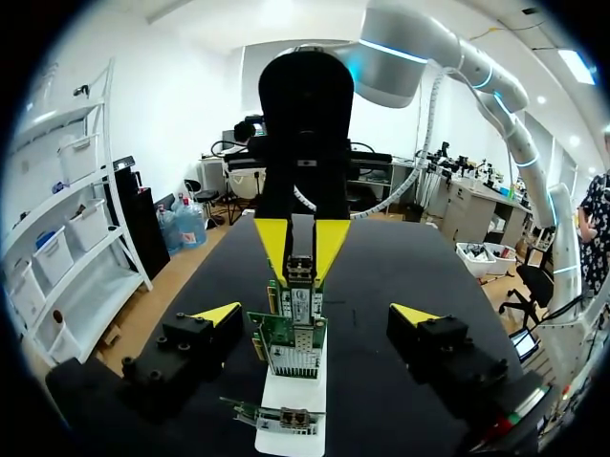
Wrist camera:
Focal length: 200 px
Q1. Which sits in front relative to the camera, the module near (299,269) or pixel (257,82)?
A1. I'd say the module near (299,269).

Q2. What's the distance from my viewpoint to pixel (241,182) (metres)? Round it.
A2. About 2.01 m.

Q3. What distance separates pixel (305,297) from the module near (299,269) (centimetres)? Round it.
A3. I get 2 cm.

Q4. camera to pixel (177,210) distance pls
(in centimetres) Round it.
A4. Approximately 169 cm.

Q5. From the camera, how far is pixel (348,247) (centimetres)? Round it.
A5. 51 cm or so.

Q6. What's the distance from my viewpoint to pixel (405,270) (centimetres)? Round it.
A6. That's 42 cm.

